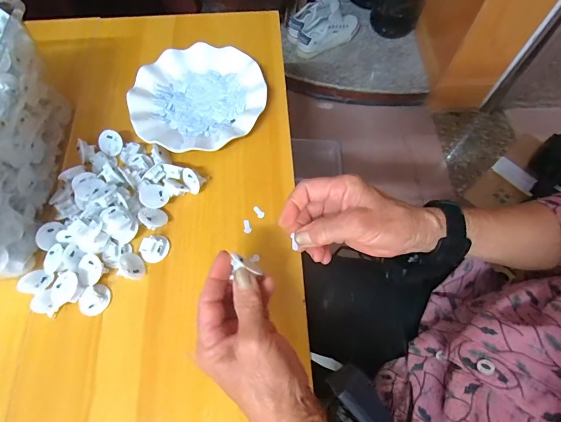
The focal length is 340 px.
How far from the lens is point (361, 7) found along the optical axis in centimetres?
131.9

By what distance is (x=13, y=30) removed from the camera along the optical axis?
35.7 cm

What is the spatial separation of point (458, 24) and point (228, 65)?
0.765m

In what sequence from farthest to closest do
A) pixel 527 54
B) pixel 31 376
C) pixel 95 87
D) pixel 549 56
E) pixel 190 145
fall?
pixel 549 56
pixel 527 54
pixel 95 87
pixel 190 145
pixel 31 376

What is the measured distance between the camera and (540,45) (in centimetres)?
86.0

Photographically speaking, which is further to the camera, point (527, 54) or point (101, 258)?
point (527, 54)

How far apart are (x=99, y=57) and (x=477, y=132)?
1.069m

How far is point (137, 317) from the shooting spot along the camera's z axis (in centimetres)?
37.1

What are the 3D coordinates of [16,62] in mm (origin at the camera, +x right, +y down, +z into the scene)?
(-283, -160, 363)

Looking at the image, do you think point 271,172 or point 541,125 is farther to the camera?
point 541,125

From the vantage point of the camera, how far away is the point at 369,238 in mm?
296

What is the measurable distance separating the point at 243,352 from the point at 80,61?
509mm

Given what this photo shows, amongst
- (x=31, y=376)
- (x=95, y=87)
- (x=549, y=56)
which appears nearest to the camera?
(x=31, y=376)

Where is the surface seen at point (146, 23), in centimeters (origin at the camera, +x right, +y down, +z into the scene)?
(-22.4, -31.3, 56.5)

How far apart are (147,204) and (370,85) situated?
0.950 m

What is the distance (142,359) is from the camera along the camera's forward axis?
35.4 centimetres

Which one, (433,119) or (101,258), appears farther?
(433,119)

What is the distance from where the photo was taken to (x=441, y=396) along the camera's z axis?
13.07 inches

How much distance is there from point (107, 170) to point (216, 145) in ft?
0.434

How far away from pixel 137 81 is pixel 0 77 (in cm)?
16.6

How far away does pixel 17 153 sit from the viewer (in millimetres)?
361

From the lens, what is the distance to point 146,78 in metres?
0.486

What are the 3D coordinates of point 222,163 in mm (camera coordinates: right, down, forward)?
(-76, -62, 448)
